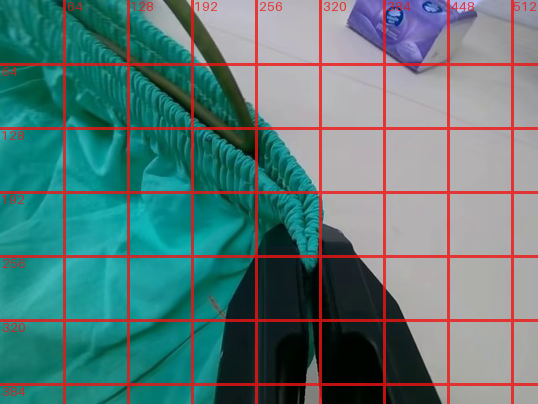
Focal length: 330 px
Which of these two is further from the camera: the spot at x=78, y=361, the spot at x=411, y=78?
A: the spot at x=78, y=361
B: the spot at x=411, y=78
B: the spot at x=411, y=78
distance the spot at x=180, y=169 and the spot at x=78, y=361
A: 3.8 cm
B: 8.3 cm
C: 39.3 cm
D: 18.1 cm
B: 8.3 cm
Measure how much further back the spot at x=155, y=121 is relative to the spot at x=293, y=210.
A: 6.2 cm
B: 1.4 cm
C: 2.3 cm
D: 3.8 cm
D: 3.8 cm
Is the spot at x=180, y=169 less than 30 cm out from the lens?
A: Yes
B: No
A: Yes
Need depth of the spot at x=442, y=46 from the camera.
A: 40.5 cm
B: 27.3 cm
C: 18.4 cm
A: 40.5 cm
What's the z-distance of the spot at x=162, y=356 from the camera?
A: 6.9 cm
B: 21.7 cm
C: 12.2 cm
C: 12.2 cm
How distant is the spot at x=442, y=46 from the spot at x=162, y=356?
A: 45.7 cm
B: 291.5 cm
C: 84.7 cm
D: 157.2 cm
A: 45.7 cm
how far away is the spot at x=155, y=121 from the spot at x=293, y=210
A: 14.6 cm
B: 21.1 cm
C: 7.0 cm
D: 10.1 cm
C: 7.0 cm
